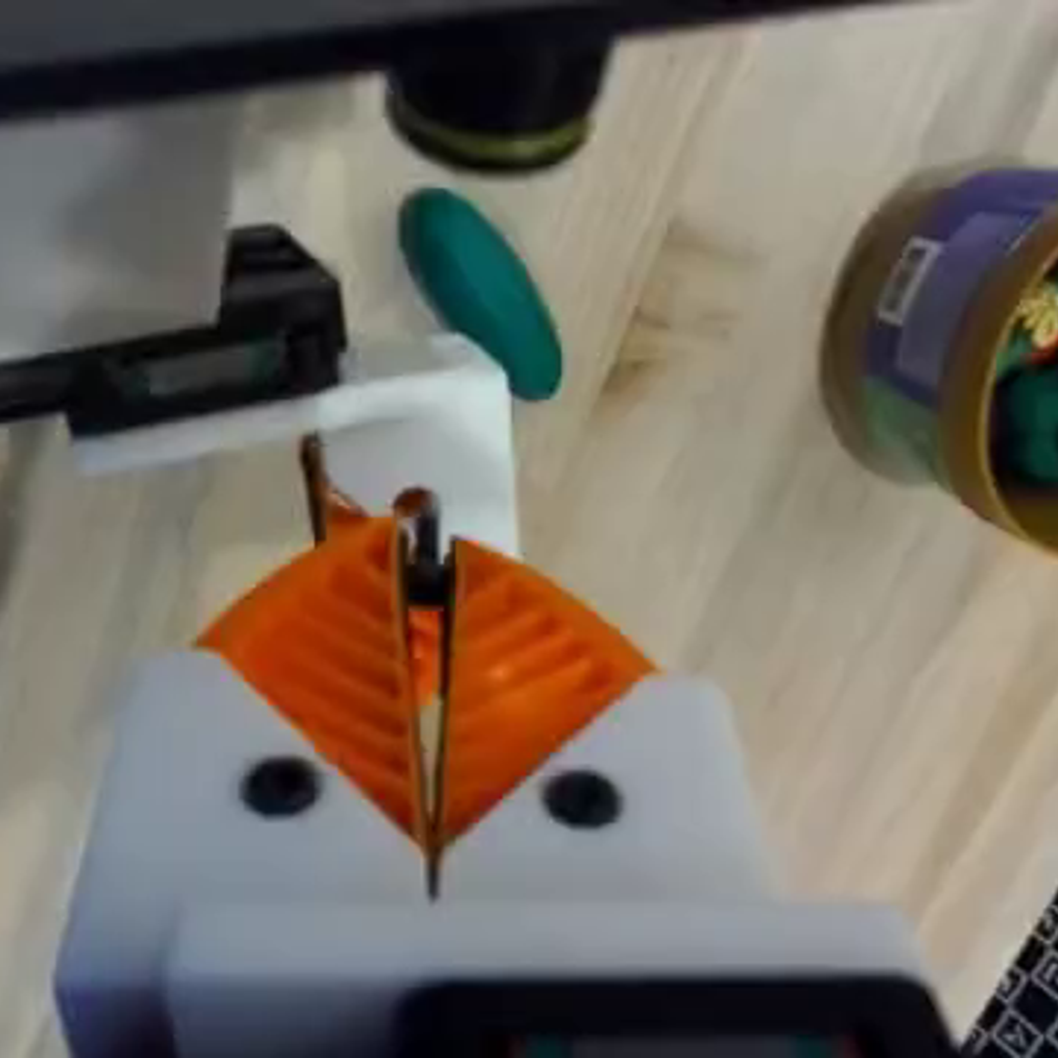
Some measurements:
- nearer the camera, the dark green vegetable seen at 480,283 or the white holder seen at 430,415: white holder
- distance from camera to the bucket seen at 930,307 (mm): 389
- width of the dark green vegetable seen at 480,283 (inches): 1.4
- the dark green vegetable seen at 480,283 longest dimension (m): 0.089
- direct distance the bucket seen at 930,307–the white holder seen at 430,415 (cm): 26.2
